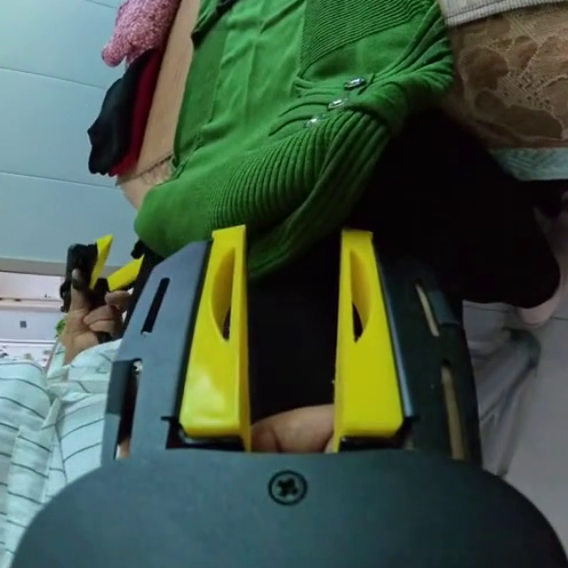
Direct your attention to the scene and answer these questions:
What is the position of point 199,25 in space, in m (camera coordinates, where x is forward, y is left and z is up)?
(0.593, 0.212, 0.607)

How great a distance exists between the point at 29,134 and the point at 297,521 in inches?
85.88

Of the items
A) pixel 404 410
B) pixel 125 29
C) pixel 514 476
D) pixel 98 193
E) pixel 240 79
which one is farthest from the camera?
pixel 98 193

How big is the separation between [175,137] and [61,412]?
0.581 m

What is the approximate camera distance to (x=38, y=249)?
61.30 inches

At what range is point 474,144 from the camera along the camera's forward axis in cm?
28.9

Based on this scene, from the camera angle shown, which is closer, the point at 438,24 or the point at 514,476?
the point at 438,24

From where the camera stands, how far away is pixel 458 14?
0.169m

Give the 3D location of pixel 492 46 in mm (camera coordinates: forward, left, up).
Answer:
(173, -164, 183)

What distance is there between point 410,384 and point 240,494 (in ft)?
0.144

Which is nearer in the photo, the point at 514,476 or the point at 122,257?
the point at 514,476

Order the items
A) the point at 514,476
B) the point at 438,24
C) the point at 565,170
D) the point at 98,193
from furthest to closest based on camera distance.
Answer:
1. the point at 98,193
2. the point at 514,476
3. the point at 565,170
4. the point at 438,24

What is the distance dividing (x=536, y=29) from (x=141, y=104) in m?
1.106

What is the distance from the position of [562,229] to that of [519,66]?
45.7 cm

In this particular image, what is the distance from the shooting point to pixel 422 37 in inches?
7.42

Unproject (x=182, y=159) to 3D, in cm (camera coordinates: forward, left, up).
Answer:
(60.1, 21.0, 24.9)

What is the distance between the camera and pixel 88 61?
147.9 centimetres

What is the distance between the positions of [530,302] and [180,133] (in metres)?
0.763

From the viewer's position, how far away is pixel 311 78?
298mm

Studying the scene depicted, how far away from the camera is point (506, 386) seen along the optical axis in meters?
0.530

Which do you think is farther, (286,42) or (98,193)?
(98,193)

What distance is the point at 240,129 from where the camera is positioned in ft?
1.391

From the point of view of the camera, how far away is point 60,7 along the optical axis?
124.0 centimetres
